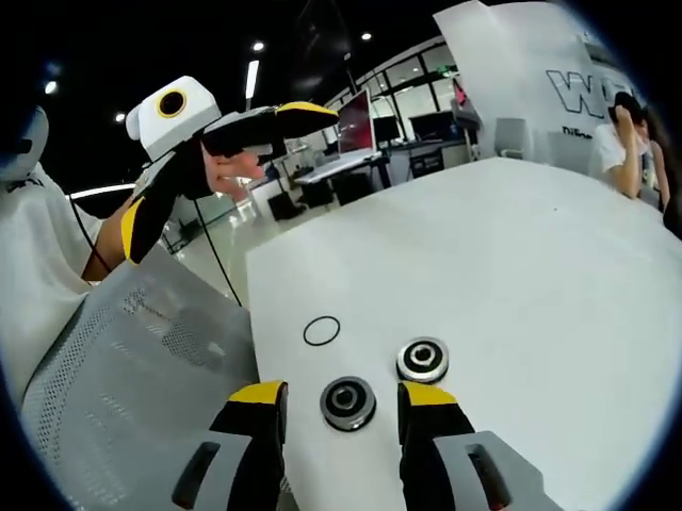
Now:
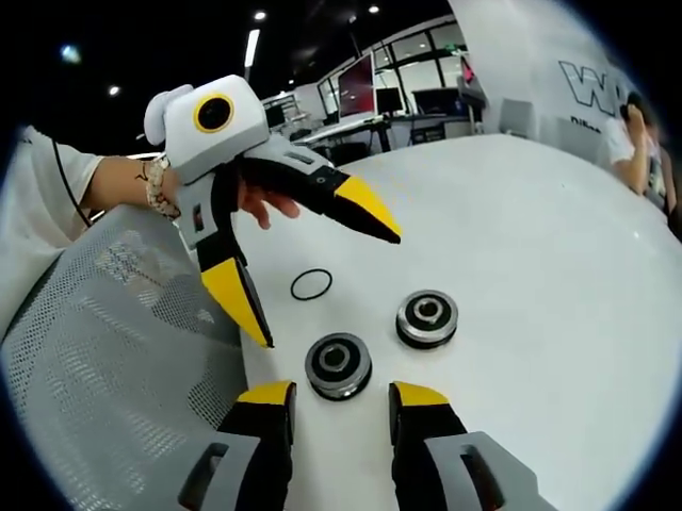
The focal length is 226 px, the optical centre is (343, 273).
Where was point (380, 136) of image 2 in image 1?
[380, 171]
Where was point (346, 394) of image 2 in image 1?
[355, 426]
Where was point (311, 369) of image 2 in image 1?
[325, 407]
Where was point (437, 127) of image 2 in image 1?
[435, 153]
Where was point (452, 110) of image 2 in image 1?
[448, 134]
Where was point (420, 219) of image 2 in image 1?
[418, 263]
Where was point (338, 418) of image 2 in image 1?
[349, 445]
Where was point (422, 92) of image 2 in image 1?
[418, 117]
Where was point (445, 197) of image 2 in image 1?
[442, 237]
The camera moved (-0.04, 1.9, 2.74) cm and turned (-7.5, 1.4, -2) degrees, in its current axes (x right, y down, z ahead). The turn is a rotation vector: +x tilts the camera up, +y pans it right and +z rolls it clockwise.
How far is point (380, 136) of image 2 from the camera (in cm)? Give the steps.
Same point in image 1: (380, 171)
Lens distortion: too large to triangulate
Depth ≈ 72.8 cm
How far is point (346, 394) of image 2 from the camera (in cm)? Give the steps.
Same point in image 1: (355, 426)
Lens distortion: too large to triangulate
Depth ≈ 12.1 cm
